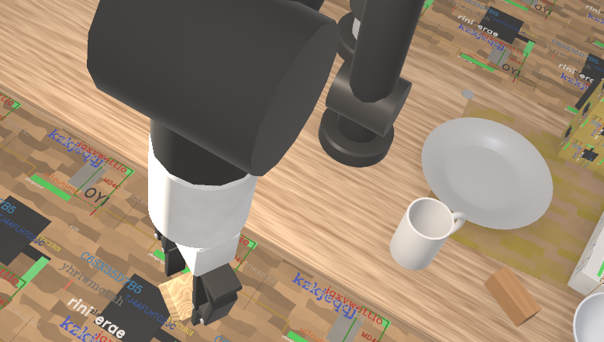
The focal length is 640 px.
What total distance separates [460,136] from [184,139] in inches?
30.90

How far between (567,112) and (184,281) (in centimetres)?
181.8

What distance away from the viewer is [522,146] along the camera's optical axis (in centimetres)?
105.6

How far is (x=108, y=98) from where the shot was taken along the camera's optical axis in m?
1.014

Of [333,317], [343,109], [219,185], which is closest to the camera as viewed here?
[219,185]

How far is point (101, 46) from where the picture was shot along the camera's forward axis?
0.311m

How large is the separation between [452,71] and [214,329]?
80.2 centimetres

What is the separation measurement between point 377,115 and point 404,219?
154mm

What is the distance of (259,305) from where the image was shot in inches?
60.89

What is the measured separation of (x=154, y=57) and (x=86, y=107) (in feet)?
2.447

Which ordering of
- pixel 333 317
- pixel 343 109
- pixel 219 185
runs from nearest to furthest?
pixel 219 185, pixel 343 109, pixel 333 317

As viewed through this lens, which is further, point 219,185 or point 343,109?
point 343,109

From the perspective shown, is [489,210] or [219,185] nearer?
[219,185]

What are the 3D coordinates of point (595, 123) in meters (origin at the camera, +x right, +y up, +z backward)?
(0.459, 0.074, -0.996)

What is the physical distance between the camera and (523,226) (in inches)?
37.73

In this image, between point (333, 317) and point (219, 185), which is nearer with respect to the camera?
point (219, 185)

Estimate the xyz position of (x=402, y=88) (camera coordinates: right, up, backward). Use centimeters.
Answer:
(14.2, 11.8, -90.8)

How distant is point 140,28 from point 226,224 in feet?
0.522

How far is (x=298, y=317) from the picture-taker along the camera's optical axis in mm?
1543

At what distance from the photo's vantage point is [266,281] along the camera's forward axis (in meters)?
1.584

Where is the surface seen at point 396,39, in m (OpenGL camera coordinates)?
(0.116, 0.161, -0.784)

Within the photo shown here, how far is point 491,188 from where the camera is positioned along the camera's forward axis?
101.3 centimetres

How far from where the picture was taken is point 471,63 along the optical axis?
7.023 feet
